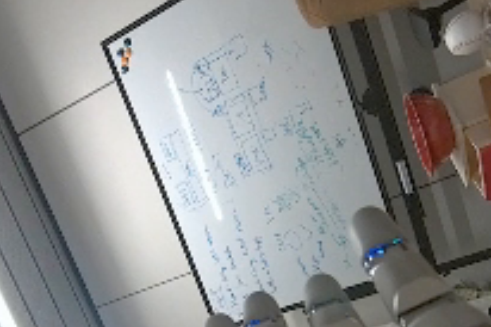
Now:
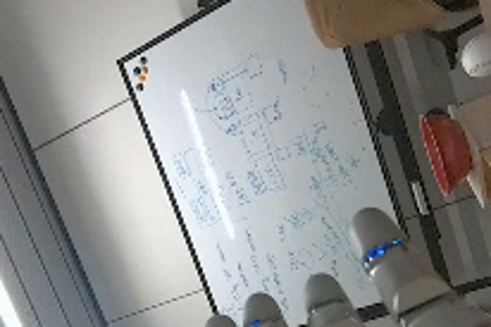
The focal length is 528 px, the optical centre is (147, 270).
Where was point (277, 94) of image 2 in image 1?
[263, 74]
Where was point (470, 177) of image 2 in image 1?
[454, 156]
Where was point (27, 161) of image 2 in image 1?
[12, 146]
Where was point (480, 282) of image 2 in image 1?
[461, 261]
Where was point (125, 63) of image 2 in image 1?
[109, 44]
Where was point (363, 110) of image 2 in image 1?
[348, 90]
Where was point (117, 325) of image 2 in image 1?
[106, 310]
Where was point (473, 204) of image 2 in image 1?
[456, 182]
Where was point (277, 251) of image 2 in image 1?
[264, 233]
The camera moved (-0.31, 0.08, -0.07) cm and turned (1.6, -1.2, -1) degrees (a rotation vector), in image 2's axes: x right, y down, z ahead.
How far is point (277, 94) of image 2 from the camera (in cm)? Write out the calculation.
Same point in image 1: (263, 74)
Lens distortion: small, but non-square pixels can throw off triangulation
Depth by eye ~ 191.6 cm
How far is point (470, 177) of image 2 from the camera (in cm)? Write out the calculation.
Same point in image 1: (454, 156)
Lens distortion: small, but non-square pixels can throw off triangulation
Depth by eye ~ 102.9 cm
